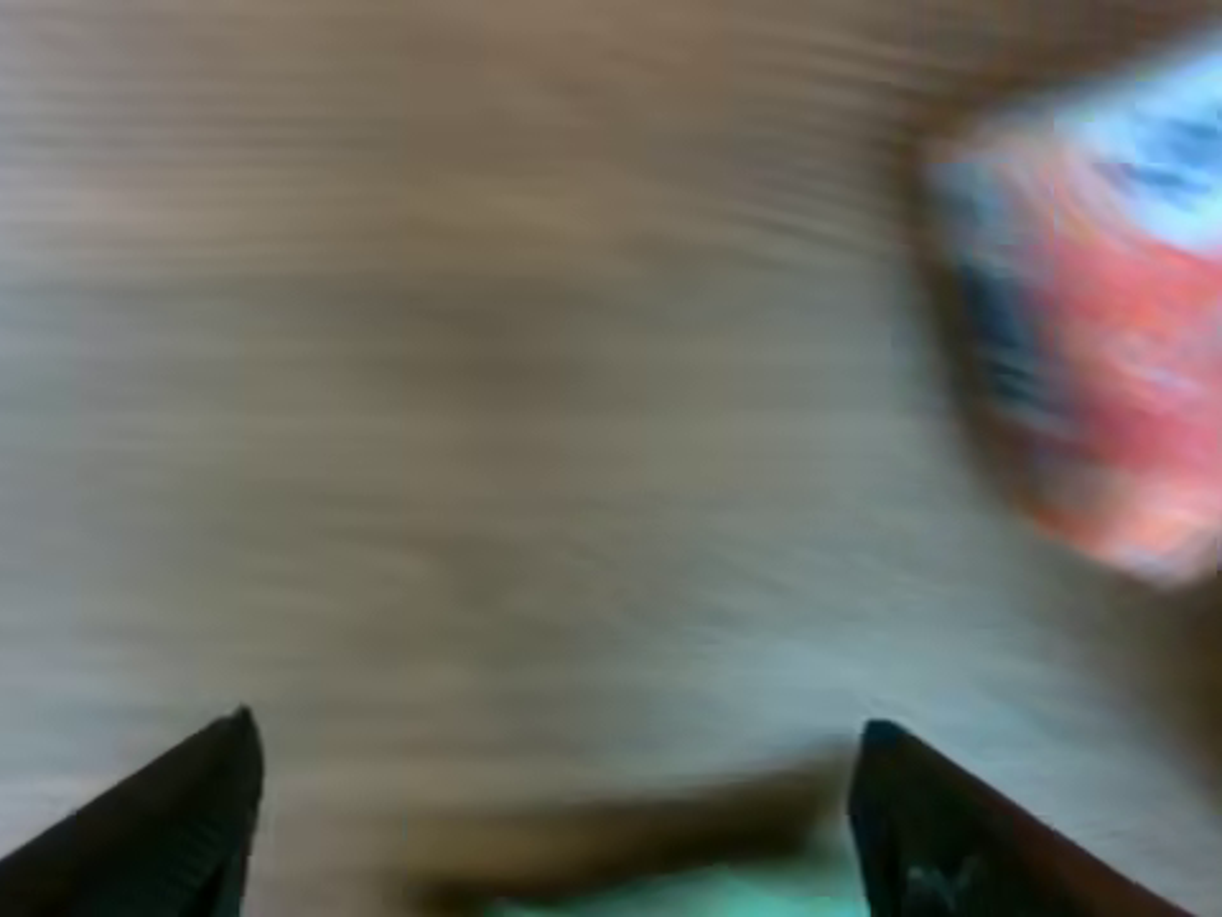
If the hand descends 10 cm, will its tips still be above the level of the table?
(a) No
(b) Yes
a
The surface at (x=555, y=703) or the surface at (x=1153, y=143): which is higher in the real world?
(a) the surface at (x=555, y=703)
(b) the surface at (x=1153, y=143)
b
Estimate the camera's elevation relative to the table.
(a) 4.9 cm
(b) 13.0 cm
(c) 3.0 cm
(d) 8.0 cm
b
